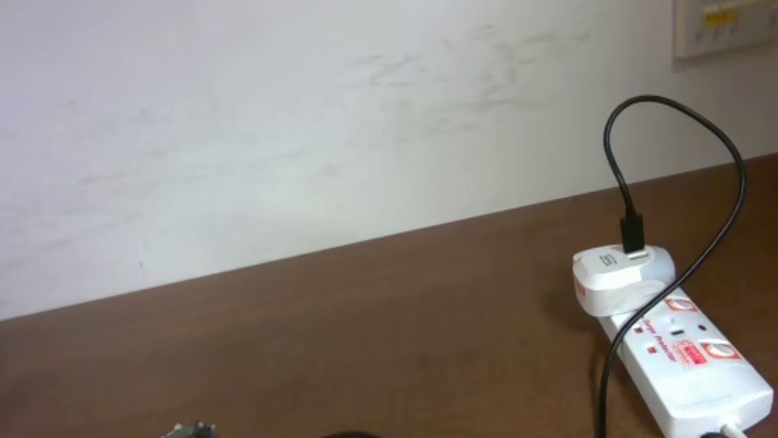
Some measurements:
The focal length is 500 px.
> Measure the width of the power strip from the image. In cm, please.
9.5 cm
